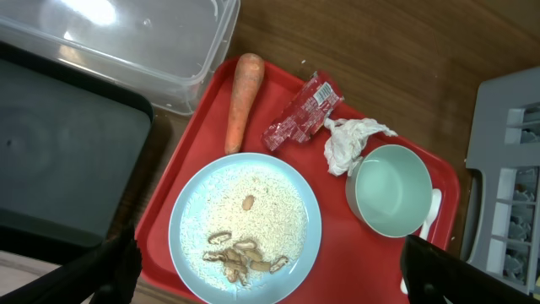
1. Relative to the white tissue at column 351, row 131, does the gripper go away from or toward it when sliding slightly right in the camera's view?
toward
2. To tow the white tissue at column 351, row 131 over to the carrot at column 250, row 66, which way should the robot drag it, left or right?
left
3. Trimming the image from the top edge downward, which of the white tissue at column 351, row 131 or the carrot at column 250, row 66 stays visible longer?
the white tissue
